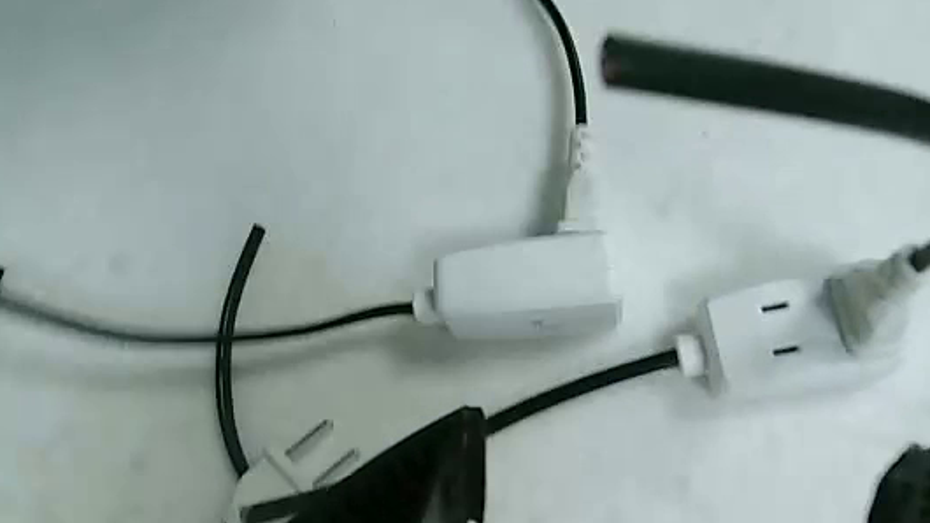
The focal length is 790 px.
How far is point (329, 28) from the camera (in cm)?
28.3
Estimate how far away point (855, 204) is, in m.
0.23
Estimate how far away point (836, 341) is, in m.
0.20
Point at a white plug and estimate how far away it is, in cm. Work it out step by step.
Pixel: (765, 339)
Endpoints: (778, 281), (795, 394)
Span in pixels = √((795 − 778)² + (394 − 281)²) = 114 px
Actual span ≈ 3.0 cm
Depth = focal length × actual span / span in pixels = 790 × 3.0 / 114 = 20.8 cm
